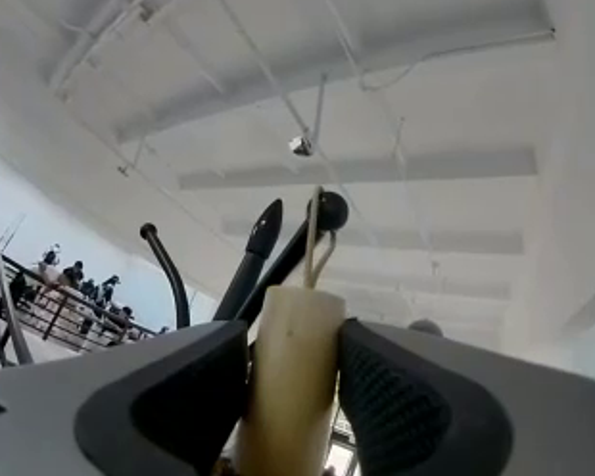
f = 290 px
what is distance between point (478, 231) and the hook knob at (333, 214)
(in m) 4.05m
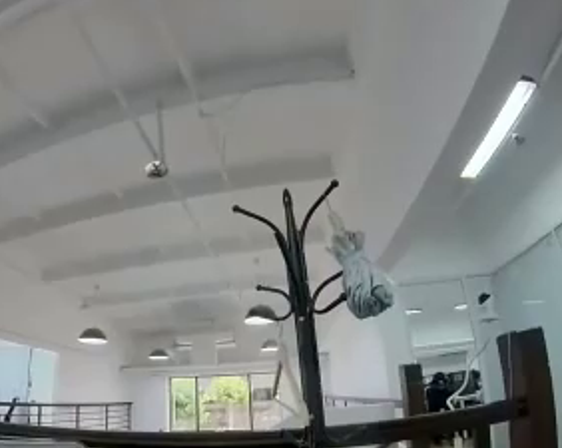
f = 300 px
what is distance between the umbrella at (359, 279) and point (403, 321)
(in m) 3.49m
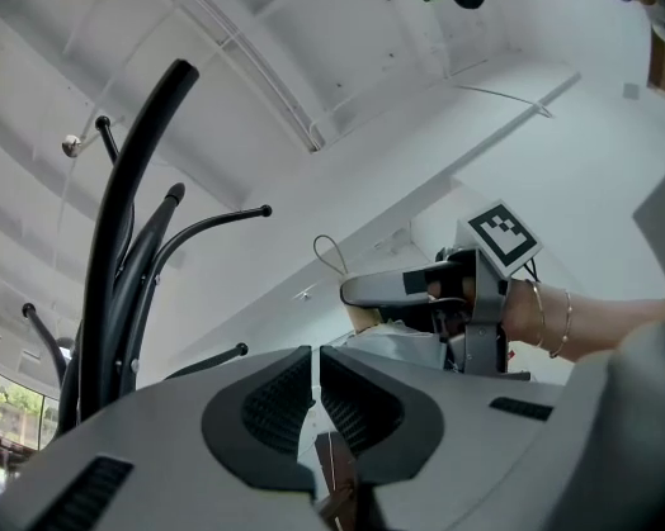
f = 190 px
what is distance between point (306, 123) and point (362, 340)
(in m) 2.03m
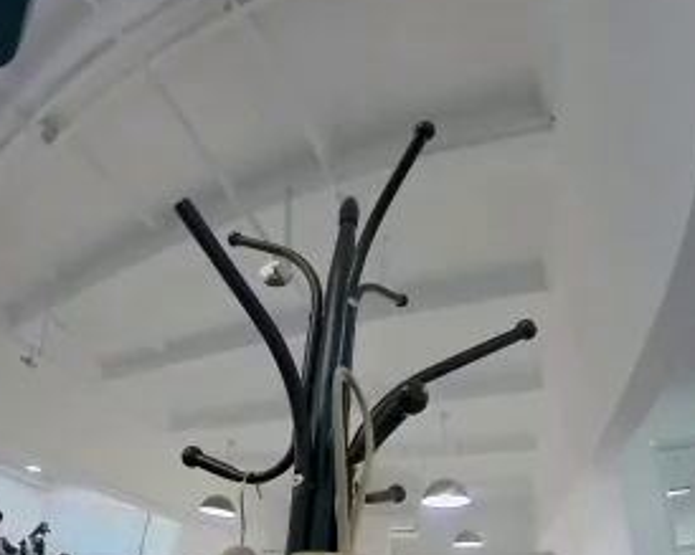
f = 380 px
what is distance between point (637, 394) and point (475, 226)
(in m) 1.69m
